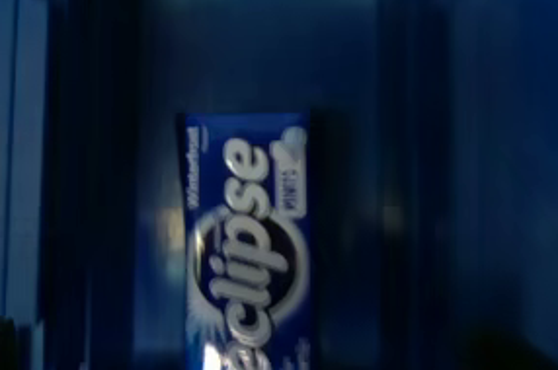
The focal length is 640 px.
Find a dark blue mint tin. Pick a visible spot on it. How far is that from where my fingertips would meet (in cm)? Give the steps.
Where the fingertips would meet: pixel (246, 322), depth ~ 9.9 cm
Dark blue mint tin: pixel (244, 148), depth ~ 16.5 cm
Forward = object depth - fingertip depth = 16.5 - 9.9 = 6.6 cm
Right of the fingertips ~ 0.0 cm
Down from the fingertips ~ -2.5 cm
Distance = sqrt(forward**2 + right**2 + down**2) = sqrt(6.6**2 + 0.0**2 + (-2.5)**2) = 7.1 cm
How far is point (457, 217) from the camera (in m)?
0.129
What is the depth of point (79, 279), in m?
0.155
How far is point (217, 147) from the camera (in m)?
0.166
